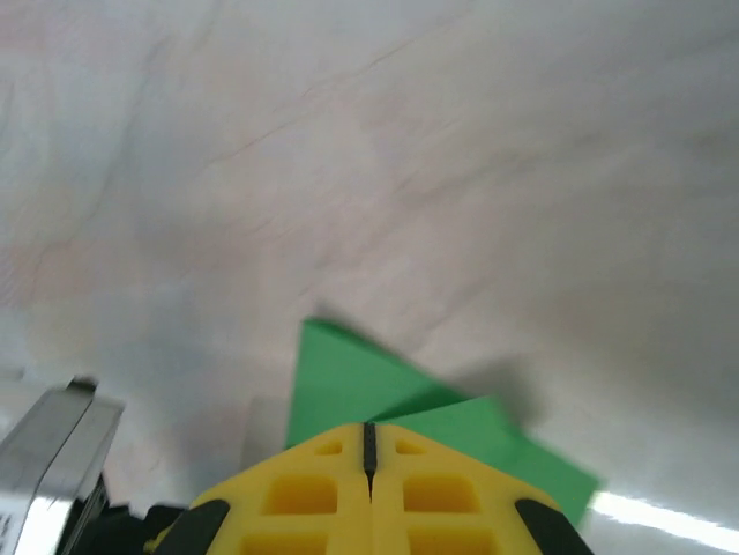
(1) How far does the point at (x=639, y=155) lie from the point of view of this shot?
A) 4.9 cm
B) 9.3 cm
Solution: B
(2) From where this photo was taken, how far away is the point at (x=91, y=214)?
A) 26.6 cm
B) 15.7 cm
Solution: A
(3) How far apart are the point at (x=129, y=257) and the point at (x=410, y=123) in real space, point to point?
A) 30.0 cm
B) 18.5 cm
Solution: B
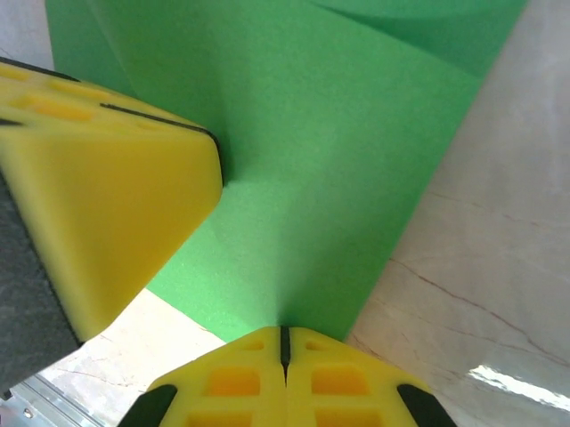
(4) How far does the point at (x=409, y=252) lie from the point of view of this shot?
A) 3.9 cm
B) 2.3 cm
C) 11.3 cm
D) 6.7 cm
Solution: D
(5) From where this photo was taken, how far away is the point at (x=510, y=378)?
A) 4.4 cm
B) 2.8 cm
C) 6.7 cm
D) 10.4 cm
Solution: C
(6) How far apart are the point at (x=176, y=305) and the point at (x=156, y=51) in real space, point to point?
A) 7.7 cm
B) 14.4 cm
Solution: A
